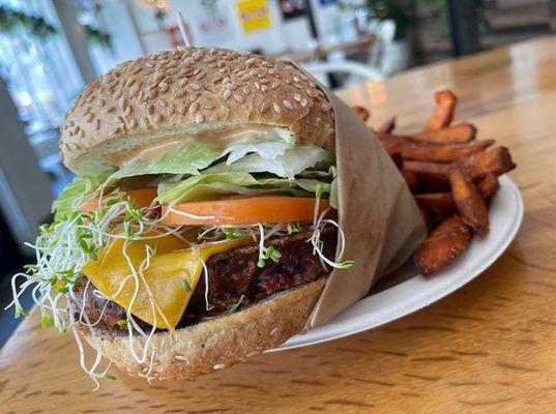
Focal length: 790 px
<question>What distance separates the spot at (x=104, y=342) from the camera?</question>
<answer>About 32.5 centimetres.</answer>
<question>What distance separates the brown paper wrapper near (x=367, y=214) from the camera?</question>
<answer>About 34.2 centimetres.</answer>
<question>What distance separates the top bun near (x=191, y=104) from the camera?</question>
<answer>About 32.4 centimetres.</answer>
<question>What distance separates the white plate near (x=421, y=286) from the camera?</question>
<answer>About 32.9 centimetres.</answer>
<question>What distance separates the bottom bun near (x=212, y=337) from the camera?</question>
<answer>About 31.2 centimetres.</answer>
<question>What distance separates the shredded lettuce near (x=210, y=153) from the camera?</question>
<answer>About 33.0 centimetres.</answer>
